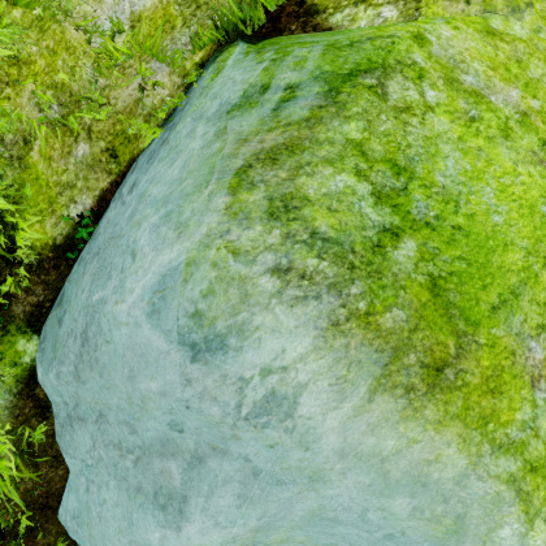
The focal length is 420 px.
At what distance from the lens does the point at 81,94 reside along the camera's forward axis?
104 inches

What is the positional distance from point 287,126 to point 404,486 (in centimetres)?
174

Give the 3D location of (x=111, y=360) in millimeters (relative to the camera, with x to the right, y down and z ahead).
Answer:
(-887, 472, 2190)

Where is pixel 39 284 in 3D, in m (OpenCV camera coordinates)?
(-1.74, 0.08, 2.89)

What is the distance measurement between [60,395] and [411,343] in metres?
2.36

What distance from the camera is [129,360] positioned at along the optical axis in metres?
2.10

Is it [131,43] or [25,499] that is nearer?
[131,43]

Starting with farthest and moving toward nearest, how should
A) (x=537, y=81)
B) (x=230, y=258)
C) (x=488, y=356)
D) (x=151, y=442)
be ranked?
(x=537, y=81) → (x=151, y=442) → (x=488, y=356) → (x=230, y=258)

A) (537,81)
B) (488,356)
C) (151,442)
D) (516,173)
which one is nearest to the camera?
(488,356)

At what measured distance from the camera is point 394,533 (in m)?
2.02

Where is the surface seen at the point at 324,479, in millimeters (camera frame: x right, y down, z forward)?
(208, 910, 1974)

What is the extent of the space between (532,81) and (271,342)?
97.0 inches

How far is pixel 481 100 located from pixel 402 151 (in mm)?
755

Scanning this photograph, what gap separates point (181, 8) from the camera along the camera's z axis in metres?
2.73

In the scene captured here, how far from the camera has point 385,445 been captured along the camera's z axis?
1898 mm

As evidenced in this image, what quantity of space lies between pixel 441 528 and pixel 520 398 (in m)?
0.66

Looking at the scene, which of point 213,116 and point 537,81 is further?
point 537,81

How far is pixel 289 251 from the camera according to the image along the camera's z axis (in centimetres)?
189

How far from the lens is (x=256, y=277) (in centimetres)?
187

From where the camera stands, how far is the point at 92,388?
7.91ft

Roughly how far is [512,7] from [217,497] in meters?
3.70

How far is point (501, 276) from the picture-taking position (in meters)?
2.20
